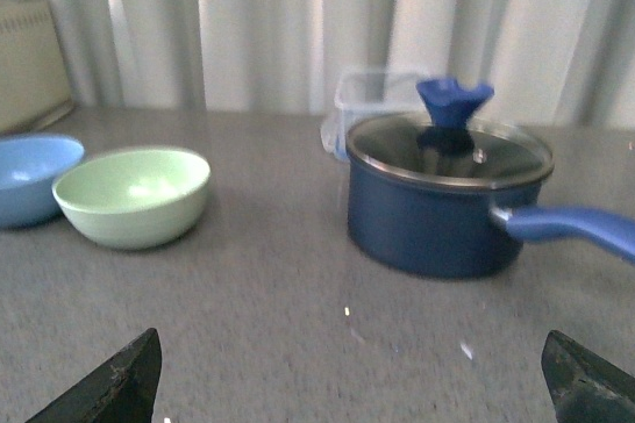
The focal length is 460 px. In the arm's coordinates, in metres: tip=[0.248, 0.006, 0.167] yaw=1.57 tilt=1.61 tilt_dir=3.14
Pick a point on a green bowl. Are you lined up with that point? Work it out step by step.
Green bowl: pixel (130, 198)
Going straight down, the gripper lands: below the picture
Error right in the picture ≈ -0.188 m
Error up in the picture ≈ 0.356 m
Picture right, in the arm's axes = (cos(yaw), sin(yaw)) = (cos(1.57), sin(1.57)) = (0.001, 1.000)
Picture up, in the arm's axes = (-sin(yaw), cos(yaw)) = (-1.000, 0.001)
Move = error right × picture right + error up × picture up = -0.188 × (0.001, 1.000) + 0.356 × (-1.000, 0.001) = (-0.356, -0.188) m
New position = tip + move = (0.248, 0.006) + (-0.356, -0.188) = (-0.108, -0.182) m
Length of the move = √((-0.356)² + (-0.188)²) = 0.403 m
Lined up (within 0.02 m)? 0.403 ≥ 0.02, so no
